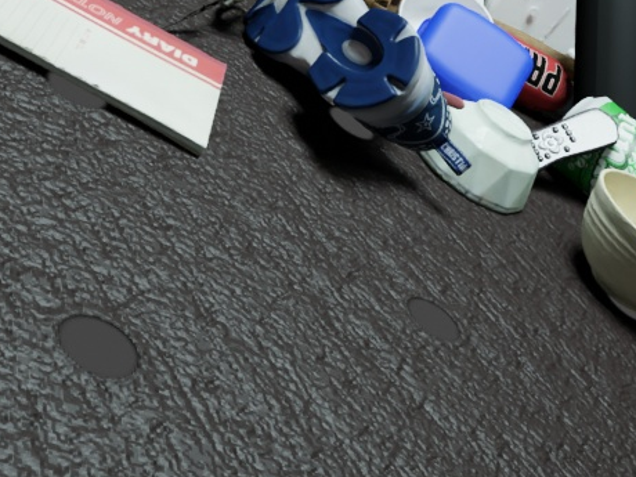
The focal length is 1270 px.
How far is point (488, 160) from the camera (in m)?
1.08
